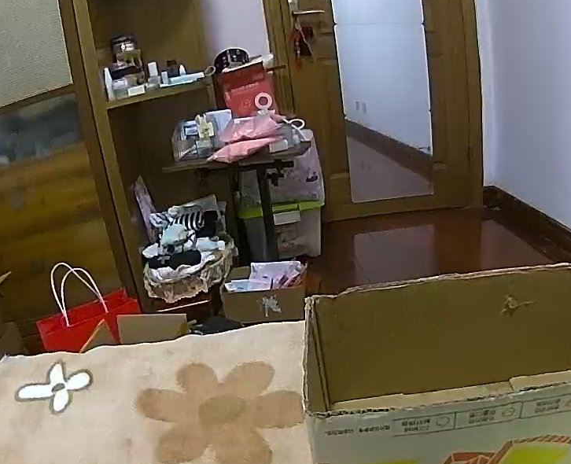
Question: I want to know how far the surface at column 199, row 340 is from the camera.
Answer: around 21.1 in

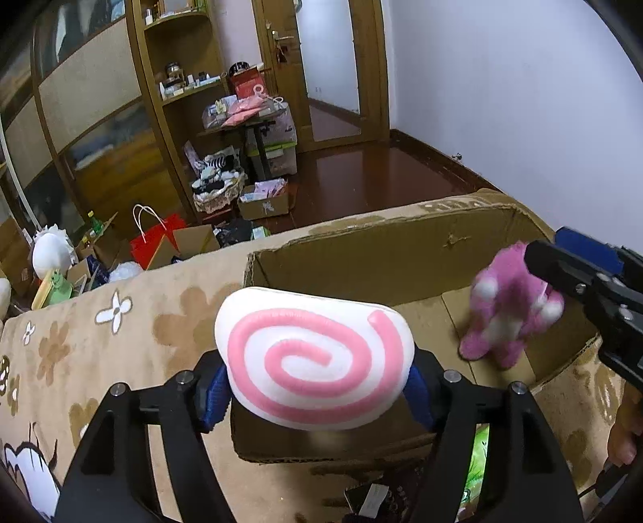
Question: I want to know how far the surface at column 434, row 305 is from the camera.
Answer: around 9.4 in

